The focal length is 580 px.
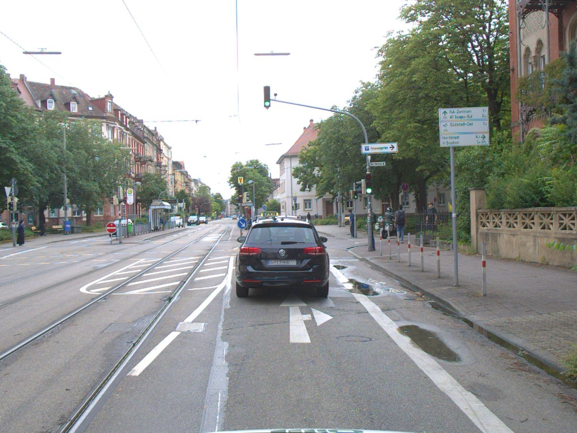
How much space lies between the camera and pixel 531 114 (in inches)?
939

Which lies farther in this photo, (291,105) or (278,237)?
(291,105)

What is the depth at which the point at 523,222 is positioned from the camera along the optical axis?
15.9 metres

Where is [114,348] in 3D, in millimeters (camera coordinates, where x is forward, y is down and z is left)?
(6766, 1458, 2018)

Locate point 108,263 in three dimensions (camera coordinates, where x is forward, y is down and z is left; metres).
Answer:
(20.71, 1.59, 6.40)

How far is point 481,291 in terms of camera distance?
1085 cm

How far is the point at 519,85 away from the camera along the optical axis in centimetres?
2344

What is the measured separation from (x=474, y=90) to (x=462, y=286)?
2249cm

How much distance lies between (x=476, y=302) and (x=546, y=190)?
6.52 meters

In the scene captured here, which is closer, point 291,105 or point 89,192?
point 291,105

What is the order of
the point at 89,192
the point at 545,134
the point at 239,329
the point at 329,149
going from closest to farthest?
the point at 239,329 < the point at 545,134 < the point at 329,149 < the point at 89,192

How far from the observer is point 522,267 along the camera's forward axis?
14.5 metres

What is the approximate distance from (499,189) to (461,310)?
836 centimetres

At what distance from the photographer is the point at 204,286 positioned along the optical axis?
12.9 metres

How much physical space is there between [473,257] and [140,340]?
12606 mm

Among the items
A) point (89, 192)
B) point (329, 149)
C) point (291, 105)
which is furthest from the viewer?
point (89, 192)

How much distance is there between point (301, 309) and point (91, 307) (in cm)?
364

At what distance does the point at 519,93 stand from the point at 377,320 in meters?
22.2

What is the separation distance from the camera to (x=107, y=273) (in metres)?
16.6

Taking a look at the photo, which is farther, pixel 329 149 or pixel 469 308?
pixel 329 149

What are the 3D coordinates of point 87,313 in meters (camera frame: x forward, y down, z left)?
(9.57, 1.51, 3.30)

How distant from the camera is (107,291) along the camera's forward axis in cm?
1238

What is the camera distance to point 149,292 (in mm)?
11907
